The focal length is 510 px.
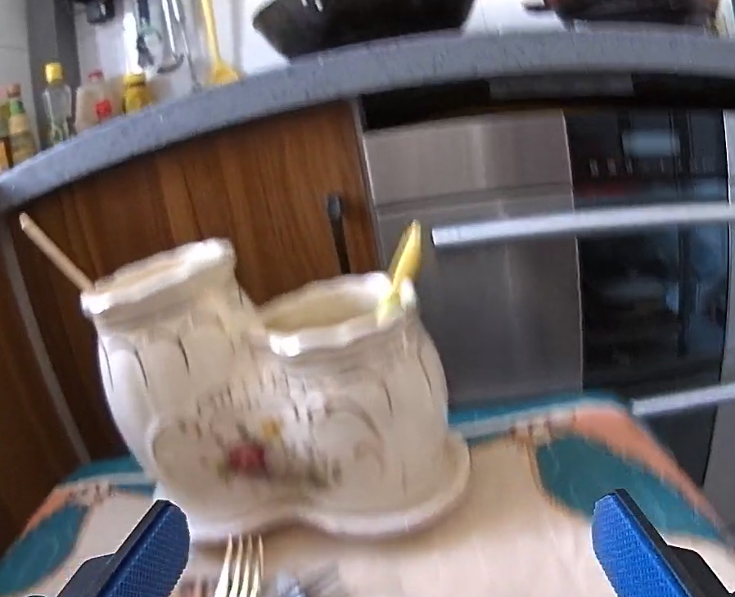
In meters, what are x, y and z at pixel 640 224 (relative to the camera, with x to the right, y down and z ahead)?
(0.256, -0.076, 0.425)

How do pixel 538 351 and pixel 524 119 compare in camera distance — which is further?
pixel 538 351

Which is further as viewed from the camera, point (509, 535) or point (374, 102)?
point (374, 102)

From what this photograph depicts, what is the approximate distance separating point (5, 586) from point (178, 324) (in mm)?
222

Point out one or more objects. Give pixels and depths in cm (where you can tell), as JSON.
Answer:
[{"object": "steel oven", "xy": [638, 278], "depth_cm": 48.8}, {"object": "counter", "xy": [474, 65], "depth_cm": 41.7}, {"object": "wooden stick", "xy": [52, 251]}, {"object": "yellow-tipped utensil", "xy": [400, 271]}, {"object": "cream double-pot ceramic holder", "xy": [270, 410], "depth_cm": 21.5}]

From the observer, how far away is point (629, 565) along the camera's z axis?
80 mm

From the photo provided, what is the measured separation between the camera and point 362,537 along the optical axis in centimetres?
23.9

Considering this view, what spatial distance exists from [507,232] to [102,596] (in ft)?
1.414

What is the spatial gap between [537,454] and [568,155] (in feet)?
1.035

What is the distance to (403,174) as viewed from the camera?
482 millimetres

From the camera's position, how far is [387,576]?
0.688 feet

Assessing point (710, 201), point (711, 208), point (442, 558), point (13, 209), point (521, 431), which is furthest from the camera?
point (13, 209)

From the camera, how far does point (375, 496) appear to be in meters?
0.220

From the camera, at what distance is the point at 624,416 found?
0.983 feet

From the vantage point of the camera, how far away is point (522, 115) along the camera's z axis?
45.6 centimetres

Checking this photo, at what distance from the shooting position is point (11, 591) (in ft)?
0.707

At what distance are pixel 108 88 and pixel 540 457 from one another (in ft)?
3.632

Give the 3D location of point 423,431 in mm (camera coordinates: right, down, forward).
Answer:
(25, 60, 221)
